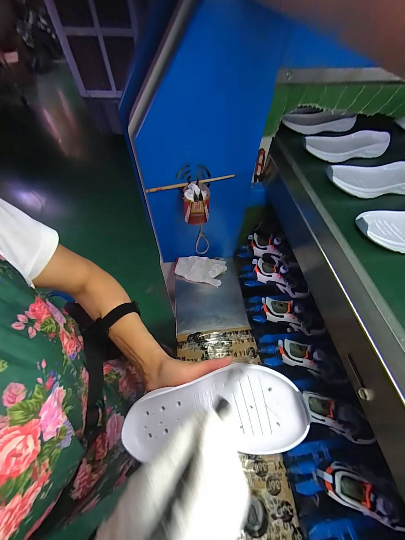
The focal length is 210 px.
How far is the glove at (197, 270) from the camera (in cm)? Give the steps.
Edges: (176, 261), (226, 271)
True span ≈ 18.5 cm
Apparent span = √((226 - 176)² + (271 - 261)²) = 51 px
Depth = focal length · true span / apparent span = 210 · 18.5 / 51 = 76.2 cm
